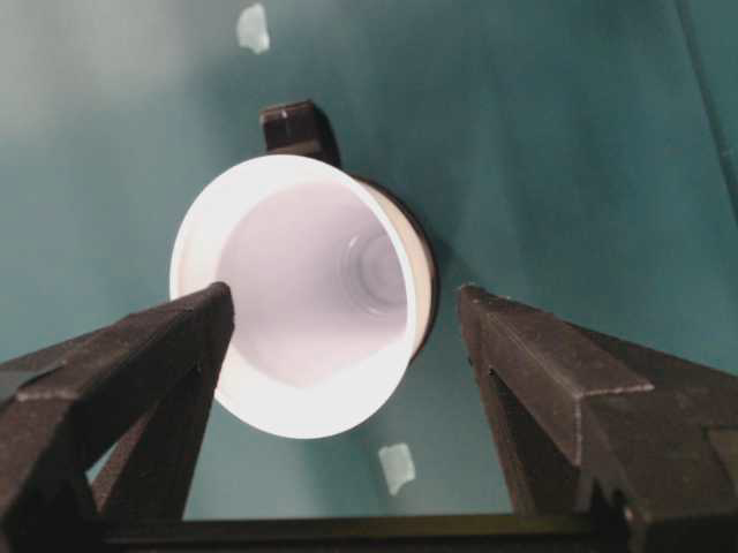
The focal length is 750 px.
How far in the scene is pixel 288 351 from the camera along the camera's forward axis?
0.25 meters

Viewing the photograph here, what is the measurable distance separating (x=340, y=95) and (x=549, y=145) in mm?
85

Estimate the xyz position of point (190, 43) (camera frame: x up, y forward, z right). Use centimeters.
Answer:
(10.0, 30.7, -7.1)

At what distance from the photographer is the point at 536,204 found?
29.4 centimetres

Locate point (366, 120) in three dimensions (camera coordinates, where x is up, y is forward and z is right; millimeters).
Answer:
(67, 300, 1)

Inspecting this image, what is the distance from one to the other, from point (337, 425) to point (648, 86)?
0.18m

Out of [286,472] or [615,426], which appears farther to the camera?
[286,472]

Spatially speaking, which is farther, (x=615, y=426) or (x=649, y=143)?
(x=649, y=143)

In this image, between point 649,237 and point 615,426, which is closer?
point 615,426

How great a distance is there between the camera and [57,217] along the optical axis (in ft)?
1.05

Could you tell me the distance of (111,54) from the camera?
311 millimetres

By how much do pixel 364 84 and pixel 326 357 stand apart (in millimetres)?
113

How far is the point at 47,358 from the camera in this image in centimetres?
10.5

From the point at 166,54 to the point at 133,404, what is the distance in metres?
0.23

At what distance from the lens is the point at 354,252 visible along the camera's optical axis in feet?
0.98

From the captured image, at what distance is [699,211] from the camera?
28.7cm

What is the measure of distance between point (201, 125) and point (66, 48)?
6.6 cm

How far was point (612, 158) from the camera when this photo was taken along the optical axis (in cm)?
29.0

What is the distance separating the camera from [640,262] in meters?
0.29

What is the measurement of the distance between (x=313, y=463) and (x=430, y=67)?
16.9 centimetres

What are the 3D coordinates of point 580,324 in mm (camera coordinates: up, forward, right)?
(-15, 296, 85)
